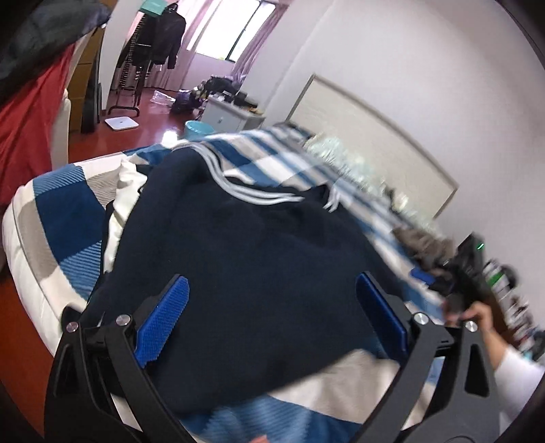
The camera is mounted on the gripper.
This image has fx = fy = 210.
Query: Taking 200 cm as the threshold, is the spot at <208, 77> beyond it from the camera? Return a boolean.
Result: true
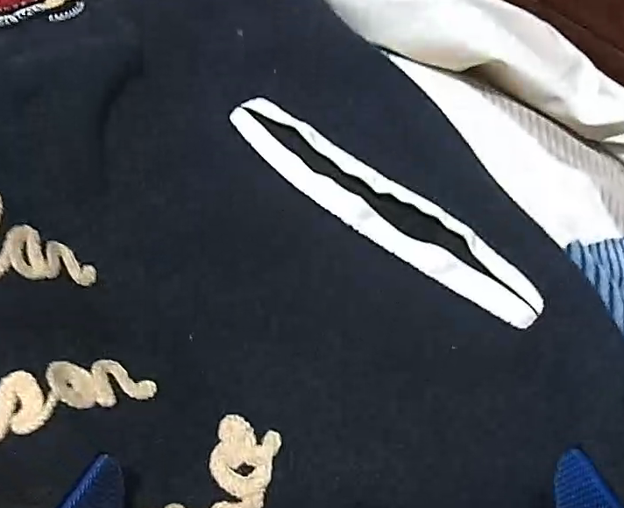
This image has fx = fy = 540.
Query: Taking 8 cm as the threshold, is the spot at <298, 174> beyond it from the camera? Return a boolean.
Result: true
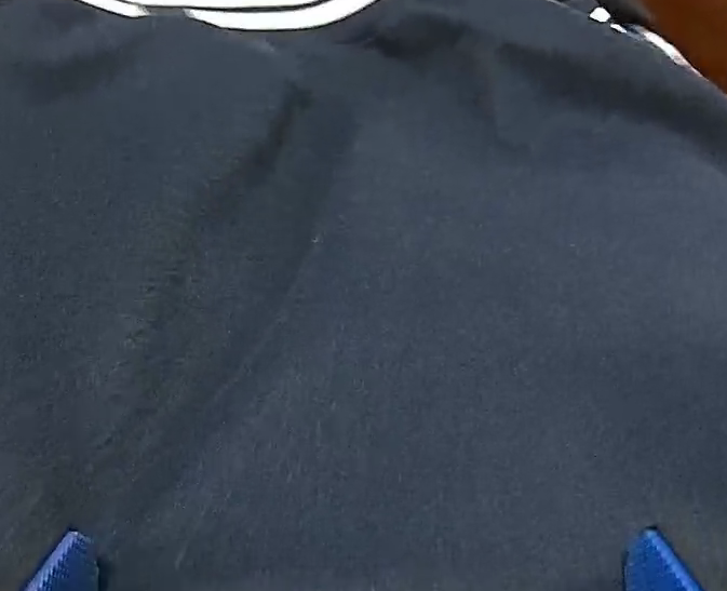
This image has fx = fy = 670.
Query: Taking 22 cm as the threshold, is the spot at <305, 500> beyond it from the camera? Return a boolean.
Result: false
